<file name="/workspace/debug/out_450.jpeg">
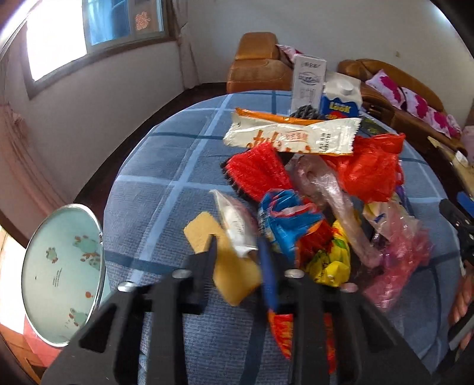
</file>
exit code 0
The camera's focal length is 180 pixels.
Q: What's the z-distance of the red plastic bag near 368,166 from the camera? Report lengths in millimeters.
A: The red plastic bag near 368,166 sits about 91 millimetres away.
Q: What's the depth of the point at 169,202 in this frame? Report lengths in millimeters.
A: Estimated at 186 millimetres.
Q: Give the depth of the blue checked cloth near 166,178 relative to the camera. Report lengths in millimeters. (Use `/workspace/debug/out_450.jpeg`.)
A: The camera is 211 millimetres from the blue checked cloth near 166,178.
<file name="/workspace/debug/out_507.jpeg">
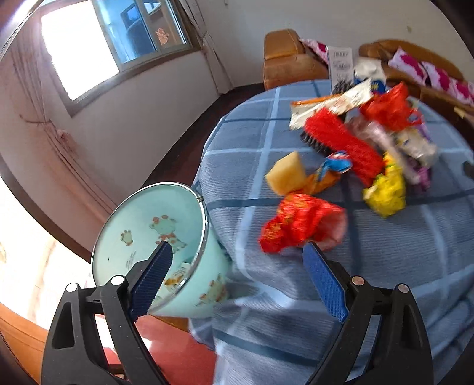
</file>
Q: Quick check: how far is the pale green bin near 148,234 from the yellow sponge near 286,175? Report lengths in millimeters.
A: Just about 315 millimetres.
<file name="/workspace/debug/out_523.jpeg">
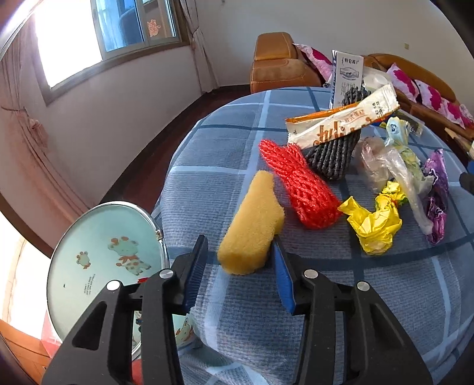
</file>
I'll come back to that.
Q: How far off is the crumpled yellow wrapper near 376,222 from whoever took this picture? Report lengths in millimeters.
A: The camera is 102 millimetres from the crumpled yellow wrapper near 376,222.
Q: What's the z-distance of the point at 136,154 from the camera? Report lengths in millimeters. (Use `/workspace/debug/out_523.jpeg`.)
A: The camera is 1305 millimetres from the point at 136,154.
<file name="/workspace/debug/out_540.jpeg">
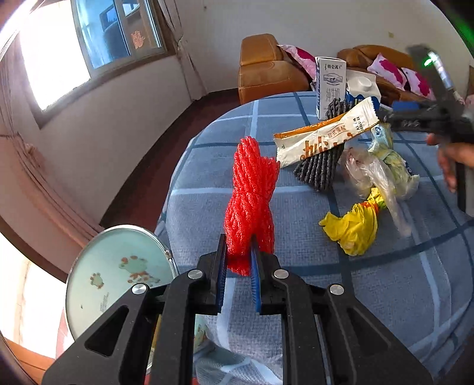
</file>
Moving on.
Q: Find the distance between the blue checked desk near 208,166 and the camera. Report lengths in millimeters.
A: I'd estimate 265 millimetres.
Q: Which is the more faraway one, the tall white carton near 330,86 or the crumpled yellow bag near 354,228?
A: The tall white carton is the farther one.
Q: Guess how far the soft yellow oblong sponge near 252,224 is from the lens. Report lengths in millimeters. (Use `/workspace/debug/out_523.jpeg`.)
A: It's about 116 millimetres away.
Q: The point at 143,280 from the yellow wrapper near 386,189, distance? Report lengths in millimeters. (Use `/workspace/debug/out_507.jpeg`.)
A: Best guess: 193 millimetres.
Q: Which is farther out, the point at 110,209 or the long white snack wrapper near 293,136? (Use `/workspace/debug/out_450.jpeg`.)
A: My answer is the point at 110,209.
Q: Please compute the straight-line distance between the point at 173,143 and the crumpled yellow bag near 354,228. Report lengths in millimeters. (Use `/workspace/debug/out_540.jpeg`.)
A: Approximately 1867 millimetres.
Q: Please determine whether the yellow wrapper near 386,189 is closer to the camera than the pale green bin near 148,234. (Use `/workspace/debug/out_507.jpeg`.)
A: yes
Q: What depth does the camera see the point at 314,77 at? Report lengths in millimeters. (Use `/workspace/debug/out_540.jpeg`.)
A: Depth: 1048 millimetres.
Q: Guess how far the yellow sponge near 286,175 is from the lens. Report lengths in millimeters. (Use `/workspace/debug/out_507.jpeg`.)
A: 160 millimetres or so.
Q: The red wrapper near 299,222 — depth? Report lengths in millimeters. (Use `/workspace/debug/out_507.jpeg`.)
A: The depth is 123 millimetres.
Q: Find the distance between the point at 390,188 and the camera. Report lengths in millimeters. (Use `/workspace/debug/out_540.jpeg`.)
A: The depth is 125 millimetres.
